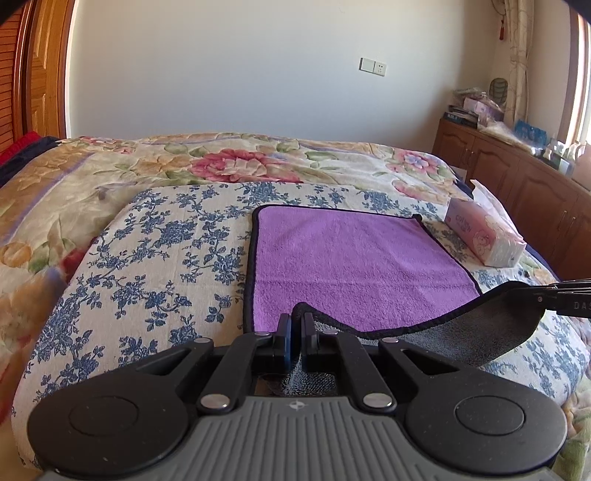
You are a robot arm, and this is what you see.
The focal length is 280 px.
Depth comparison of pixel <286, 136> and the wooden cabinet at <525, 178>: the farther is pixel <286, 136>.
Depth comparison of the blue-flowered cloth at <166, 252> and pixel <321, 222>: the farther is pixel <321, 222>.
Depth comparison of the bed at <154, 266> and the purple towel at <351, 259>: the farther is the purple towel.
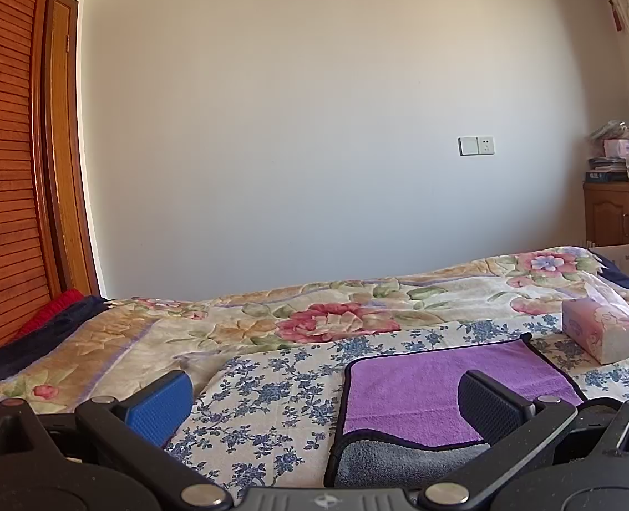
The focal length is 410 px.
Depth comparison of the purple towel at <430, 388> and pixel <336, 213>: the farther is pixel <336, 213>.
Depth comparison of pixel <453, 100> and the blue-flowered cloth at <269, 393>: the farther is pixel <453, 100>.
